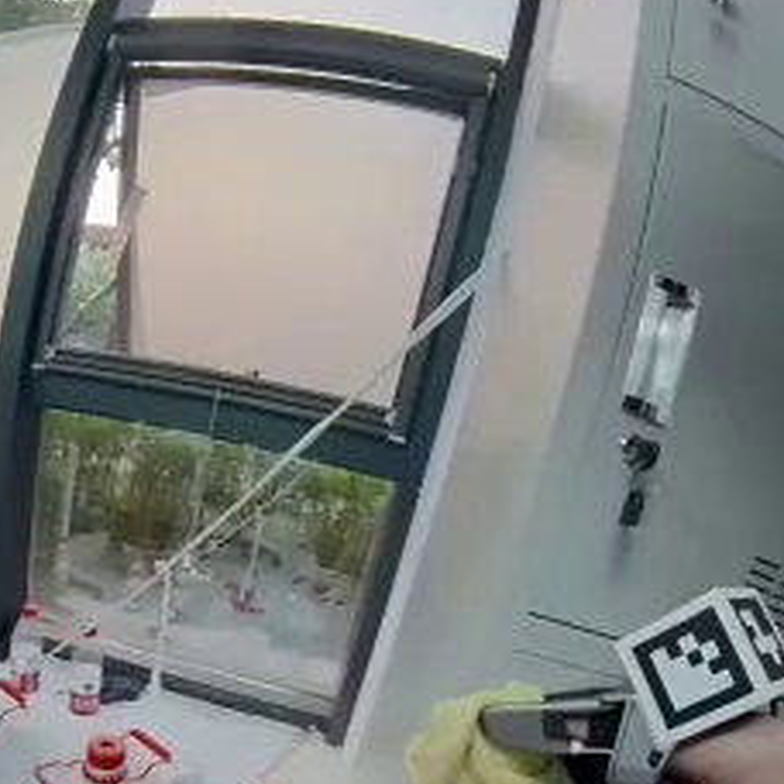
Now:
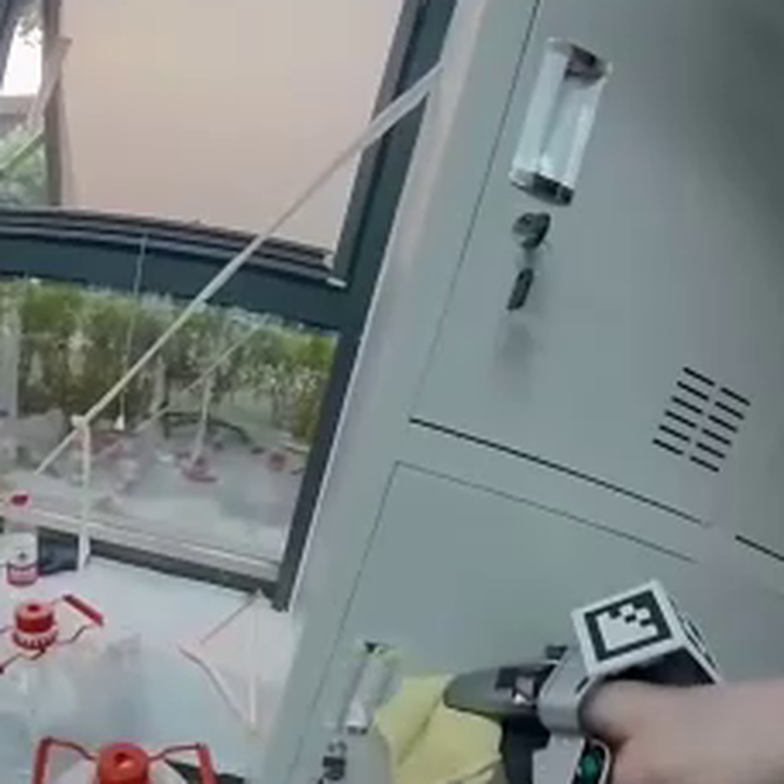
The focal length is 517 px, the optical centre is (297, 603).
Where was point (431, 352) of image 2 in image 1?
[549, 556]
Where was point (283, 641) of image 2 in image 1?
[339, 777]
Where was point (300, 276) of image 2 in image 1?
[362, 432]
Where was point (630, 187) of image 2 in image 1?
[710, 398]
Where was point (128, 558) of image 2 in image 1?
[186, 690]
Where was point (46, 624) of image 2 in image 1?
[117, 760]
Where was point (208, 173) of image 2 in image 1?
[275, 330]
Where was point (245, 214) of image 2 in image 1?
[310, 370]
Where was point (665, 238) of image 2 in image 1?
[741, 447]
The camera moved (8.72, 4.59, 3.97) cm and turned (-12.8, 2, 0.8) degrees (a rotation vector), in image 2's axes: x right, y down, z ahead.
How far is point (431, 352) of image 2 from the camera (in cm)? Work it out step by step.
Same point in image 1: (549, 556)
Lens distortion: too large to triangulate
Depth ~ 31.6 cm
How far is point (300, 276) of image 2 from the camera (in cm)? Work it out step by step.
Same point in image 1: (362, 432)
Lens distortion: too large to triangulate
Depth ~ 88.0 cm
